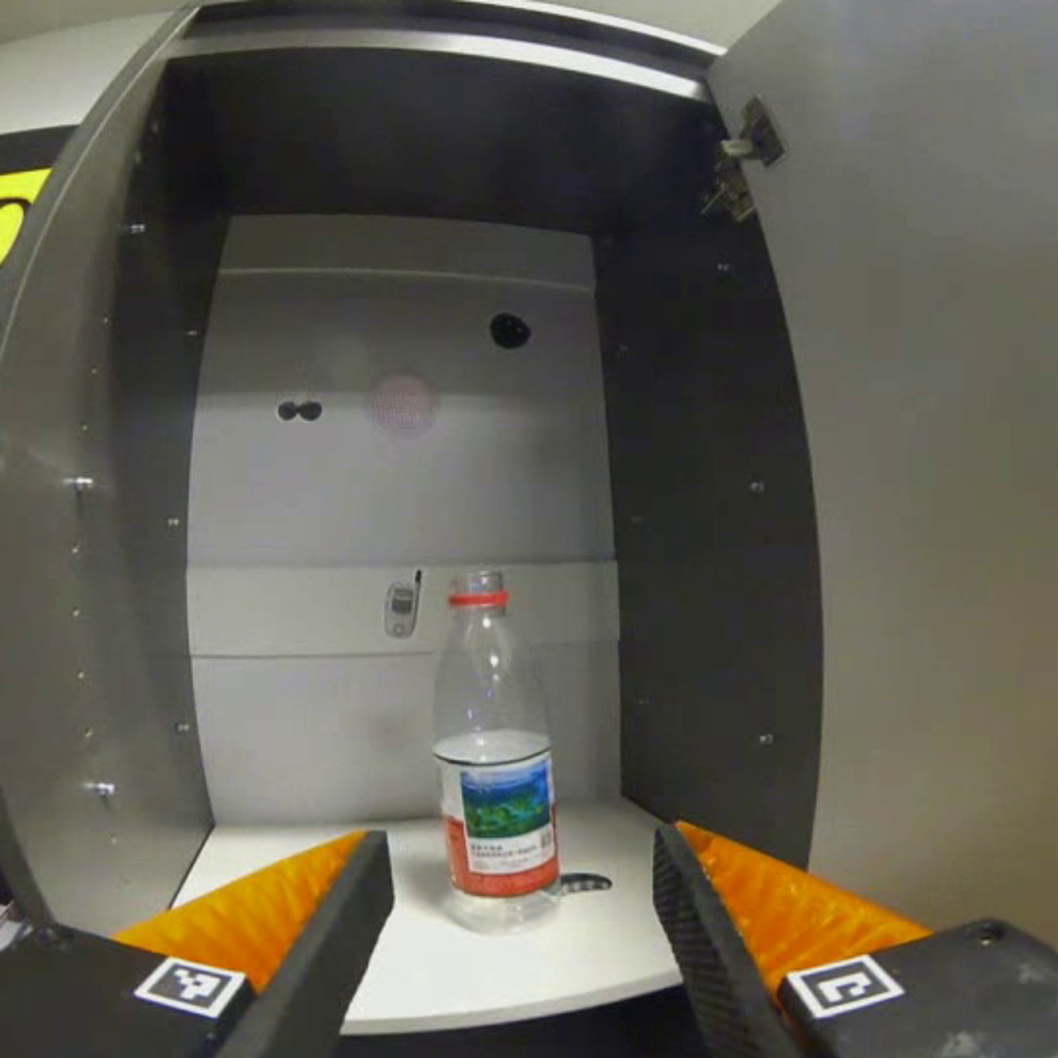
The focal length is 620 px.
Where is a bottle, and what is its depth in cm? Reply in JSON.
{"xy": [493, 758], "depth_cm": 28.9}
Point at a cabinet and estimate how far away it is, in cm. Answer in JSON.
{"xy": [98, 573], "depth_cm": 25.9}
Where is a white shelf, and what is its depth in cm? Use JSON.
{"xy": [488, 961], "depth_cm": 25.2}
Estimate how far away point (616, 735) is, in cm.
50.6
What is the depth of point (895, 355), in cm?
21.5
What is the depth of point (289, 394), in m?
0.467
